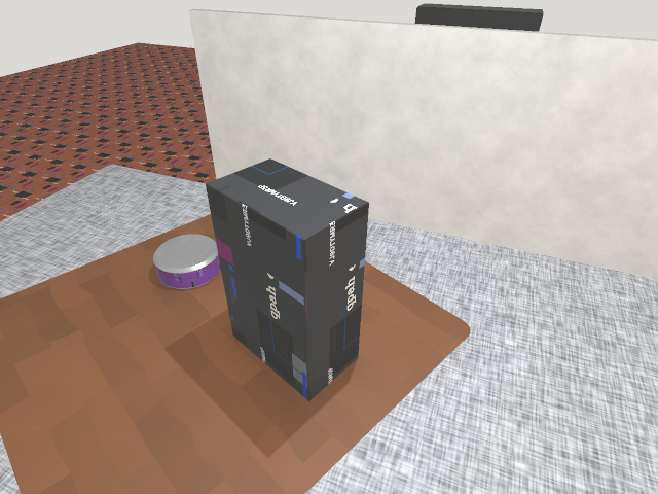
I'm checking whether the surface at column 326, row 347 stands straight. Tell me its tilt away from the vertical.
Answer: around 0 degrees
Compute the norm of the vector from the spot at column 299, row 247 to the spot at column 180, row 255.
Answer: around 11.7in
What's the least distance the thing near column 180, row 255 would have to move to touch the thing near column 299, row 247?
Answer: around 3.8in
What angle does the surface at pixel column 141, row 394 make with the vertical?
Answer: around 90 degrees
